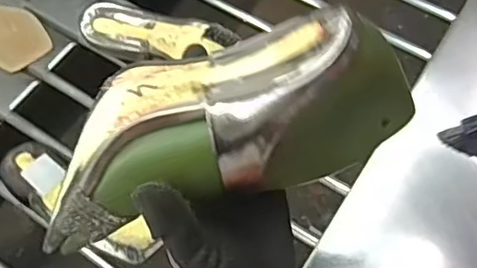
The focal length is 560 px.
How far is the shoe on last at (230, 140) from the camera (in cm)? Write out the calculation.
Endpoints: (52, 212), (414, 102)
True size: about 21.0 cm
Size in the image = sqrt((414 - 52)^2 + (212 - 102)^2) = 378 px
Depth = focal length * true size / size in the image = 560 * 21.0 / 378 = 31.1 cm
